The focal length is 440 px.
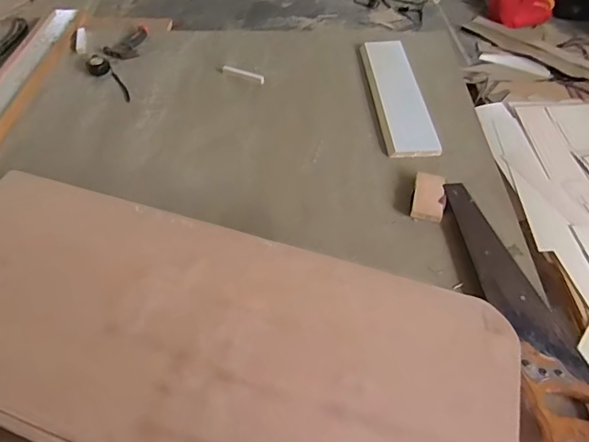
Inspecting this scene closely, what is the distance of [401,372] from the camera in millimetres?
558

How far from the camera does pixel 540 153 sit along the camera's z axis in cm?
211.3

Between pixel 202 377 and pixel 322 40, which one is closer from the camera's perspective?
pixel 202 377

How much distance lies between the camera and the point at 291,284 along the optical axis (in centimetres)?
62.5

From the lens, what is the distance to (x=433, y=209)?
2.972 feet

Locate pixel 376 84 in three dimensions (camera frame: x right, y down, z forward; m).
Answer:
(0.217, -0.362, 1.195)

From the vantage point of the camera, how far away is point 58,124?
1072 mm

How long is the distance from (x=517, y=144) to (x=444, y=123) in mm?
1307

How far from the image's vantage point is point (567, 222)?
179.7 cm

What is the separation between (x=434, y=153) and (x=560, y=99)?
180.2 cm

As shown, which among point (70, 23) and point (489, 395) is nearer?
point (489, 395)

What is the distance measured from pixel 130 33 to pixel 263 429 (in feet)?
4.05

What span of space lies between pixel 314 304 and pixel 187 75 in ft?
2.87

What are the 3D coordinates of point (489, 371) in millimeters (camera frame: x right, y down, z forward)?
(240, 185, 556)

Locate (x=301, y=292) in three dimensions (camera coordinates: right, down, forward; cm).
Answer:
(0.9, 9.9, 61.7)

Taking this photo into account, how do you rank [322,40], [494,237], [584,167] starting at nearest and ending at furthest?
[494,237], [322,40], [584,167]

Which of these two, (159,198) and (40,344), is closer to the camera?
(40,344)

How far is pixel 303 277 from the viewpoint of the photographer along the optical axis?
63.1 centimetres

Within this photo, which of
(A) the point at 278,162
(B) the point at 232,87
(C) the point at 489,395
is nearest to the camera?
(C) the point at 489,395

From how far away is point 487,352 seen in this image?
570 mm

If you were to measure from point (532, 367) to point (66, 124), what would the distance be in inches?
43.33

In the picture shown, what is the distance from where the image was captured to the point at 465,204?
917 millimetres

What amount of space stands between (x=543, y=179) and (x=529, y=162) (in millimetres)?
113
